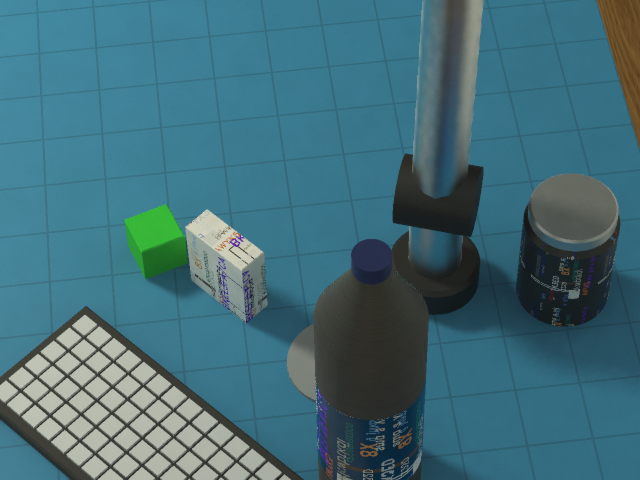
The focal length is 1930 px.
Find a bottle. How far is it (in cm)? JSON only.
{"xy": [370, 371], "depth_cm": 145.1}
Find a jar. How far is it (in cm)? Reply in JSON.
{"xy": [567, 249], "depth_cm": 165.2}
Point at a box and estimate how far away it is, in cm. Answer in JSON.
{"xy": [227, 266], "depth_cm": 170.3}
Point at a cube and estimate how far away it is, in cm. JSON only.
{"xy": [156, 241], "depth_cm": 175.6}
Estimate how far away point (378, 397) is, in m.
1.481
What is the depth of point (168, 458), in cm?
165.1
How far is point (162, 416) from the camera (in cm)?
167.3
